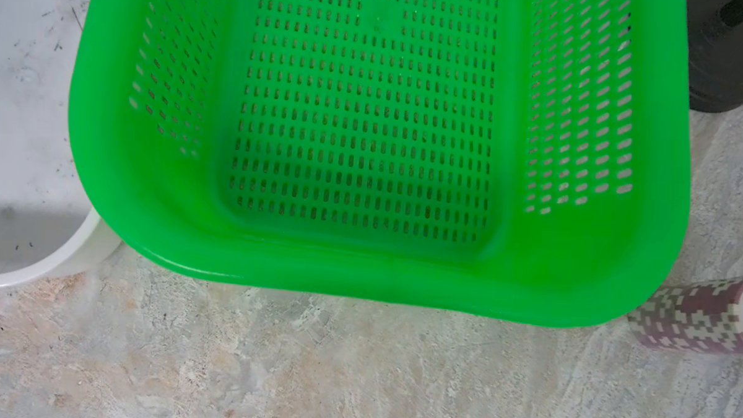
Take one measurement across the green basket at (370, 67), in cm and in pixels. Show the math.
Real span: about 26.9 cm
Edges: (72, 85), (686, 85)
Span in the image = 686 - 72 = 614 px
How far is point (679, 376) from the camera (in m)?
0.28
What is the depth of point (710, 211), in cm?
29.9
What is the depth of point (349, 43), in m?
0.28
